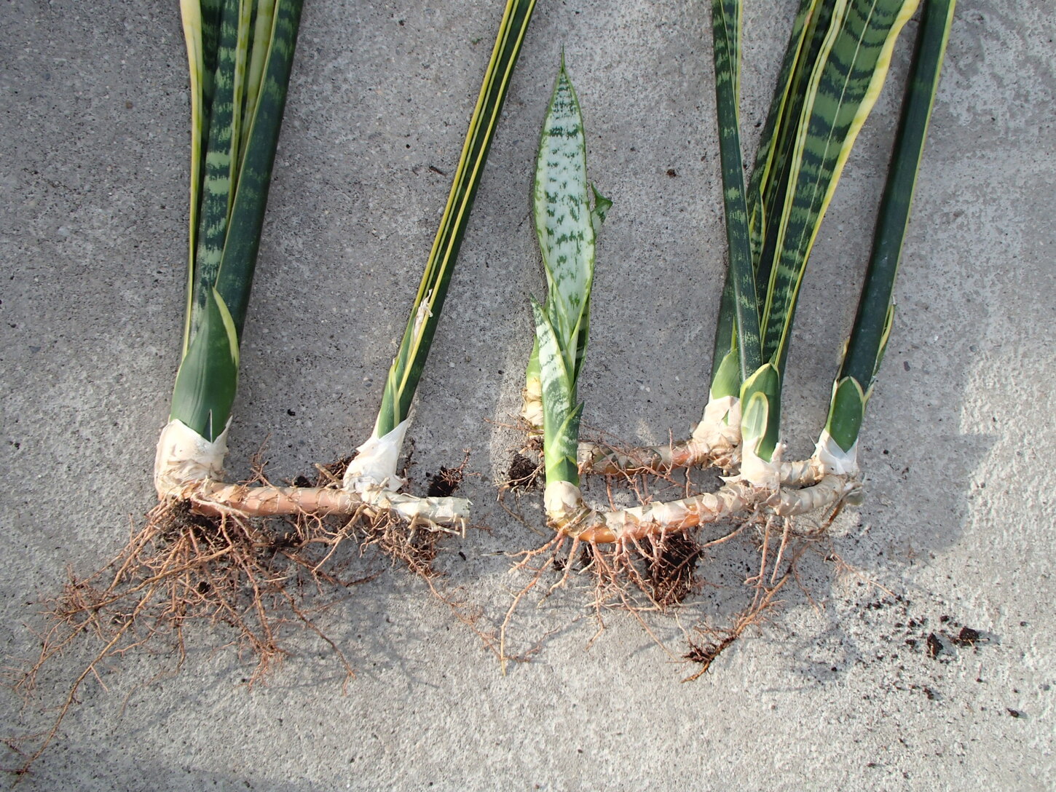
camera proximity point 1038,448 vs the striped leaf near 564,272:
the striped leaf near 564,272
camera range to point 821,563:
19 inches
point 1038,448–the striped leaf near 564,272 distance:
12 inches
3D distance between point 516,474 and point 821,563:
7 inches
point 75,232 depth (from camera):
17 inches
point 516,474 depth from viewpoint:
18 inches
